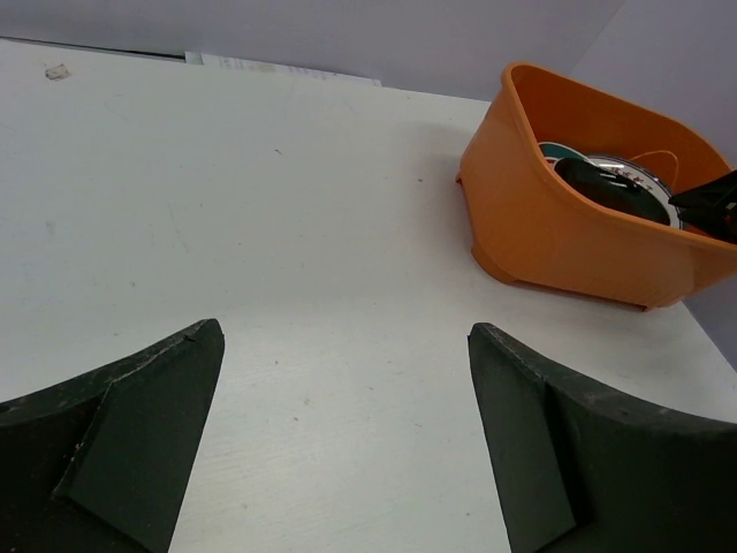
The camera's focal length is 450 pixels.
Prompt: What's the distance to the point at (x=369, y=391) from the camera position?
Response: about 17.2 inches

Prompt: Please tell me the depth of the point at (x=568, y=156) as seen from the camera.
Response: about 26.3 inches

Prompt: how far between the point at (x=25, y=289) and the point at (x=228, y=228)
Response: about 7.4 inches

